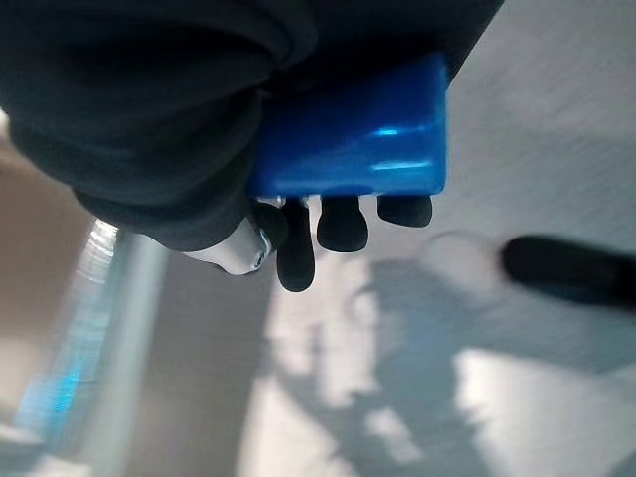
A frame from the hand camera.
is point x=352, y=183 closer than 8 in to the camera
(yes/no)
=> yes
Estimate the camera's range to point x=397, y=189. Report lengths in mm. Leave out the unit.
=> 88
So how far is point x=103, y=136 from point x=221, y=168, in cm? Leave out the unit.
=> 2.2
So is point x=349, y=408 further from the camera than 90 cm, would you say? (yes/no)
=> no
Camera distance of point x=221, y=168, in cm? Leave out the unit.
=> 6.4
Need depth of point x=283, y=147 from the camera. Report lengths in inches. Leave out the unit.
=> 3.5
